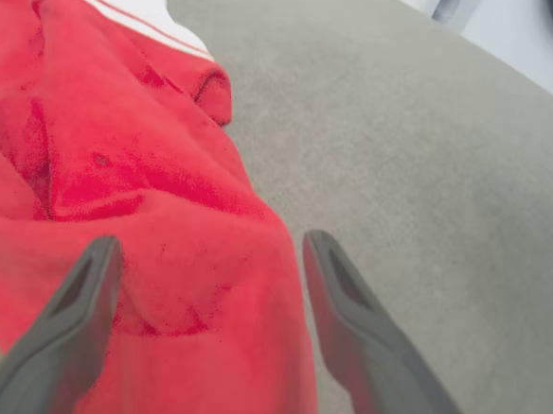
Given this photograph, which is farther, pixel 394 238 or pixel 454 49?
pixel 454 49

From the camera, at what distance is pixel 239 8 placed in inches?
15.76

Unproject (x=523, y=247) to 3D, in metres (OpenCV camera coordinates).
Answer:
(0.150, 0.025, 0.296)

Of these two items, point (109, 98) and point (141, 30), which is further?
point (141, 30)

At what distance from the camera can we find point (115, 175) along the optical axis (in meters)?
0.151

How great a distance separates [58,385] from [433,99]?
369 millimetres

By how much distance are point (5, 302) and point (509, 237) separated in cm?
27.8

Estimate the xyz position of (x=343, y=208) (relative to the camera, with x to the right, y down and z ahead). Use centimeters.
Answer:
(3.5, 0.1, 25.3)

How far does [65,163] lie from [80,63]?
4.4 cm

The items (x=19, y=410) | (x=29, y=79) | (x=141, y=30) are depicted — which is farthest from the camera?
(x=141, y=30)

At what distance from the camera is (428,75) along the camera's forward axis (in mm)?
418

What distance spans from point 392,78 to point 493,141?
0.300 feet

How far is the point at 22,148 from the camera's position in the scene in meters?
0.158

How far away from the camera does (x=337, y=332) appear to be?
84mm

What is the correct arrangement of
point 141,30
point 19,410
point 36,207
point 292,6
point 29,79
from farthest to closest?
point 292,6
point 141,30
point 29,79
point 36,207
point 19,410

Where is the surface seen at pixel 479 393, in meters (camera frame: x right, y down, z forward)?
(0.091, 0.085, 0.215)

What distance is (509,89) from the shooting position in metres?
0.464

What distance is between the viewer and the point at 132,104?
16.4 cm

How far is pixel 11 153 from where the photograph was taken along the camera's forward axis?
0.154 metres

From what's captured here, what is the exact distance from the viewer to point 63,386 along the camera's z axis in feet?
0.231

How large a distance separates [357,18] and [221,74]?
27.9 centimetres

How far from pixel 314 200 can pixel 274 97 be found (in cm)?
9.1

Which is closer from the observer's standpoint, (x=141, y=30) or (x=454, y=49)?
(x=141, y=30)
